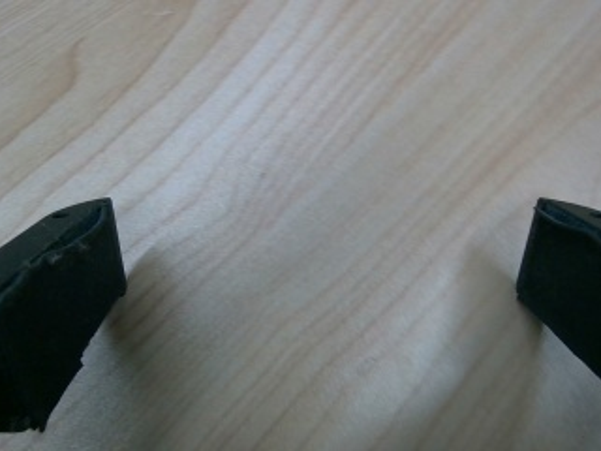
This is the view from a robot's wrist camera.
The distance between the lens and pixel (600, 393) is 9 cm.
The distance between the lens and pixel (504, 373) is 9 cm.
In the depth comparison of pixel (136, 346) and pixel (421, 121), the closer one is pixel (136, 346).
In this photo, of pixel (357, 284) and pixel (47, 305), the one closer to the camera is pixel (47, 305).
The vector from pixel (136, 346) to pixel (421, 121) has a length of 9 cm.
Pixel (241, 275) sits 10 cm from the camera.
